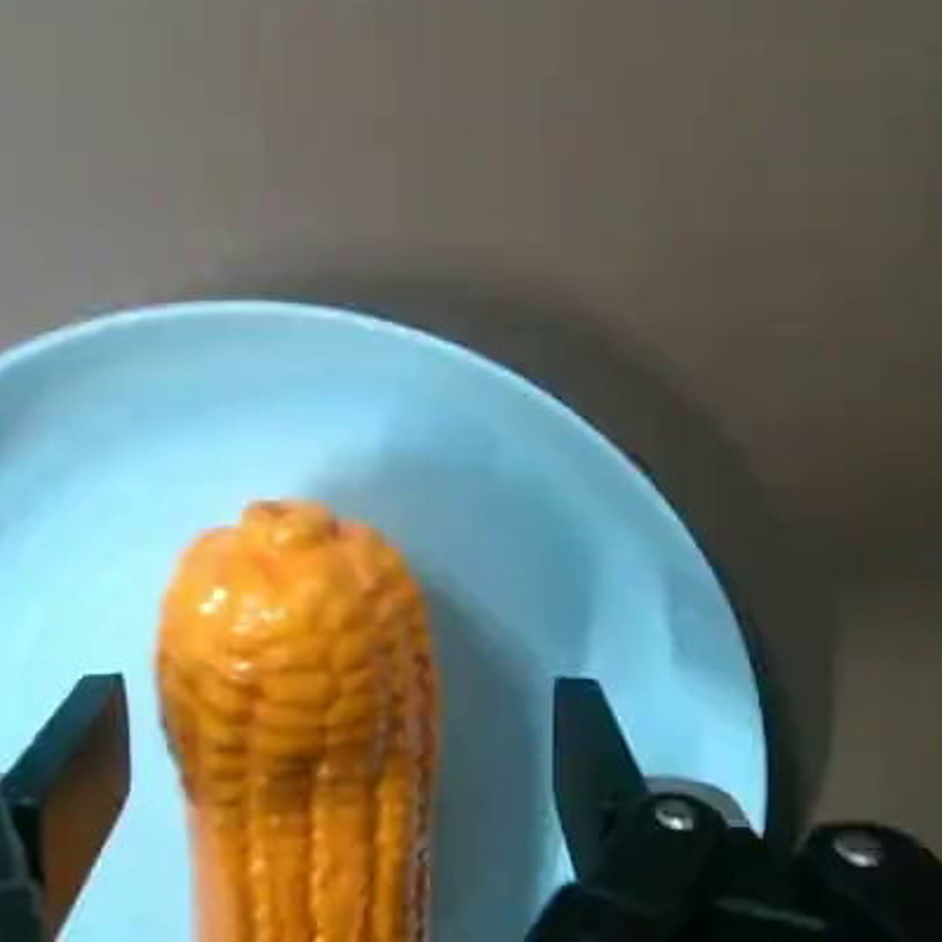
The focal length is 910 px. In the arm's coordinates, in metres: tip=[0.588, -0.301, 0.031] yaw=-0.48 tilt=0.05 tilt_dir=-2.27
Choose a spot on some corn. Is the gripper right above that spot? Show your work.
Corn: pixel (297, 710)
Where the gripper would land: (345, 700)
Error right in the image ≈ -0.005 m
Error up in the image ≈ 0.010 m
Image right, in the arm's axes = (cos(yaw), sin(yaw)) = (cos(-0.48), sin(-0.48)) = (0.887, -0.462)
Image up, in the arm's axes = (-sin(yaw), cos(yaw)) = (0.462, 0.887)
Move = error right * image right + error up * image up = -0.005 * (0.887, -0.462) + 0.010 * (0.462, 0.887) = (0.000, 0.011) m
New position = tip + move = (0.588, -0.301) + (0.000, 0.011) = (0.588, -0.290) m
Length of the move = sqrt(0.000^2 + 0.011^2) = 0.011 m
Lined up (within 0.02 m)? 0.011 < 0.02, so yes
